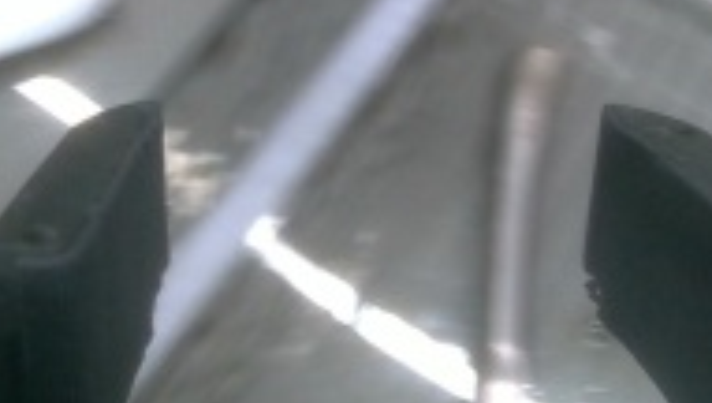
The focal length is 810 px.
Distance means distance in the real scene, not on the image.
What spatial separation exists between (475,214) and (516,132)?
3.2 centimetres

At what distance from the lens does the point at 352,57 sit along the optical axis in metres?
0.276

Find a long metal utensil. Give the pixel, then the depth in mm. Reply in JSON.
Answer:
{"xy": [520, 274], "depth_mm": 249}

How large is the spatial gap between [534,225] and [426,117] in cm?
4.8

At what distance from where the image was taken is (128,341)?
8.1cm

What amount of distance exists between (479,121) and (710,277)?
190 millimetres

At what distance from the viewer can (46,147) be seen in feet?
0.850

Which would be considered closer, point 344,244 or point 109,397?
point 109,397

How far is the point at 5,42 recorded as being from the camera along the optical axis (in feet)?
0.846

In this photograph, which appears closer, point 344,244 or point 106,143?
point 106,143

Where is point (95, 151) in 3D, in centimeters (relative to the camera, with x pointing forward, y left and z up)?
(8.2, 2.7, 0.5)

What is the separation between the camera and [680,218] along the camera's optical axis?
8.3 cm

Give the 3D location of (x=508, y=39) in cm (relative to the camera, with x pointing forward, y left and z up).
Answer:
(27.8, -5.2, 5.6)

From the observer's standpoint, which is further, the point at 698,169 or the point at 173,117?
the point at 173,117

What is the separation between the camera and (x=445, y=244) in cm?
25.2

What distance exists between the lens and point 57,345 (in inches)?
2.64

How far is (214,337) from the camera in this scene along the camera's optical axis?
0.789 feet
